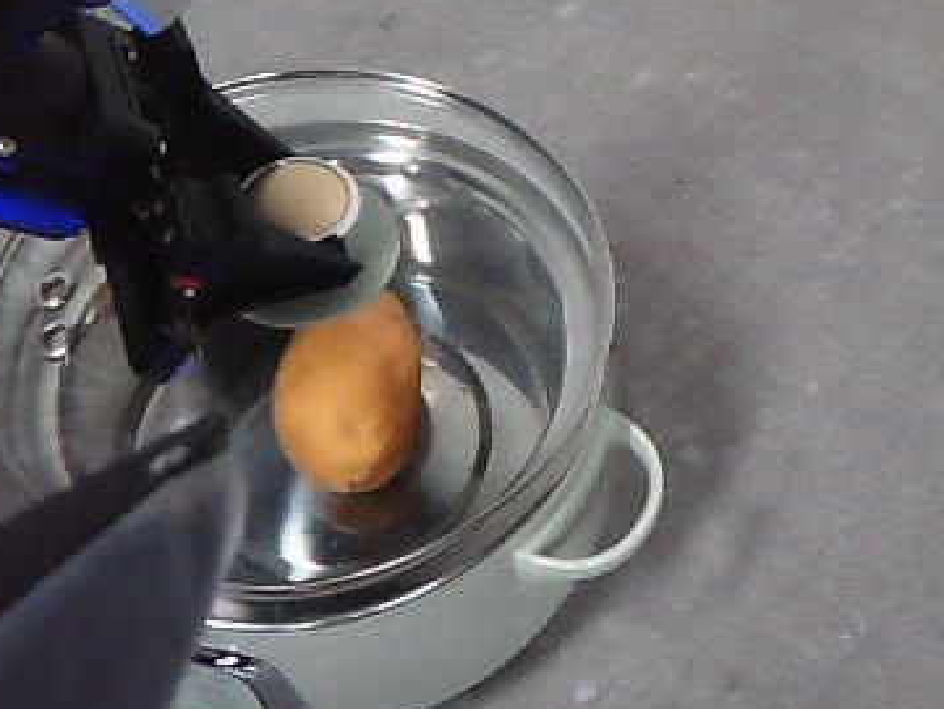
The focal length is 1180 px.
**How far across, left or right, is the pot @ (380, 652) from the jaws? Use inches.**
left by 3in

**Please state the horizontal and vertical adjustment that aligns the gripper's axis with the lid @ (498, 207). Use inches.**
left by 2in, down by 5in

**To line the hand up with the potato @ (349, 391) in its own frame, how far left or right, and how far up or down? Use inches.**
left by 4in, down by 7in

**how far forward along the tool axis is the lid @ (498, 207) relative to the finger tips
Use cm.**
38cm

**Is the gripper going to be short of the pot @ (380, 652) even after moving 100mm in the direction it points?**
yes

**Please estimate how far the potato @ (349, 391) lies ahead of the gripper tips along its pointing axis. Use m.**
0.32m

